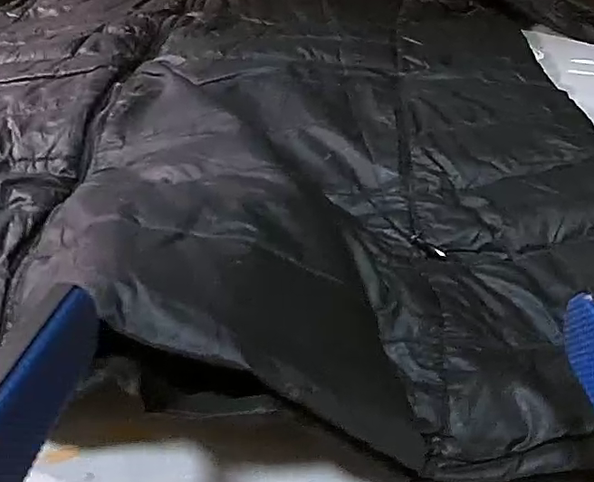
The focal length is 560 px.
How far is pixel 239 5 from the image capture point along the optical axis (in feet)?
1.364

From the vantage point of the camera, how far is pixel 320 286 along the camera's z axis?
0.559ft

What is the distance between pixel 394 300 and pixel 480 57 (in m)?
0.201

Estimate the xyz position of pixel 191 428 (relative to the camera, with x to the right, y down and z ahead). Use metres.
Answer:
(-0.033, 0.060, 0.166)

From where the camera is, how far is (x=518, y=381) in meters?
0.158

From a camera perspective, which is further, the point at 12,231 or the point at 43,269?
the point at 12,231

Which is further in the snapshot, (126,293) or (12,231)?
(12,231)

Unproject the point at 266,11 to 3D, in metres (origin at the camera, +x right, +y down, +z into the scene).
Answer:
(-0.024, -0.171, 0.393)

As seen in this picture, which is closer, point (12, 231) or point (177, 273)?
point (177, 273)

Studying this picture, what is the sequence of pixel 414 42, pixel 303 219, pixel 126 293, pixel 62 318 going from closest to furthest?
1. pixel 62 318
2. pixel 126 293
3. pixel 303 219
4. pixel 414 42

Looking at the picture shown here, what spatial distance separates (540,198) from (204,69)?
18.5 centimetres

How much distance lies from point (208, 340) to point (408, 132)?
0.147 meters

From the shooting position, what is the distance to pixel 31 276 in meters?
0.173

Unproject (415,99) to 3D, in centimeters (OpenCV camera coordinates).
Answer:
(5.9, -7.0, 26.8)

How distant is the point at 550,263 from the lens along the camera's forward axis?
0.189m

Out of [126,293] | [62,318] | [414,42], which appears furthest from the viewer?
[414,42]

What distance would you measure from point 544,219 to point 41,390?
0.612 ft

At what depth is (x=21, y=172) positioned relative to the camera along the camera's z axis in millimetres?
237

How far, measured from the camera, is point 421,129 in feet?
0.814

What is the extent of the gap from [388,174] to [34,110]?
0.639ft

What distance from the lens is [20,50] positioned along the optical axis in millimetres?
359

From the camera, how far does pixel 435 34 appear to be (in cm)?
34.1

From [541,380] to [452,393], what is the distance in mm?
29
